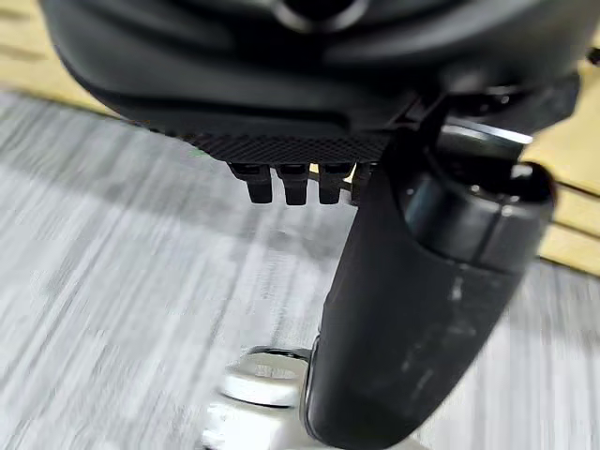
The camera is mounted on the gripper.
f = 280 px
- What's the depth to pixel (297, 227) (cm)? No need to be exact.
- Around 70 cm.
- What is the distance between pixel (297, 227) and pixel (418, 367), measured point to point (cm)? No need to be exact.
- They're about 65 cm apart.
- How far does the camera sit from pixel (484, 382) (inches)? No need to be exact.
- That's 25 in.
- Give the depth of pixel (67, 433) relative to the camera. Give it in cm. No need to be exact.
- The camera is 50 cm from pixel (67, 433).
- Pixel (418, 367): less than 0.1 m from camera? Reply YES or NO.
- YES.
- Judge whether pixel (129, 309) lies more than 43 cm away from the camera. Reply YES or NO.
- YES.
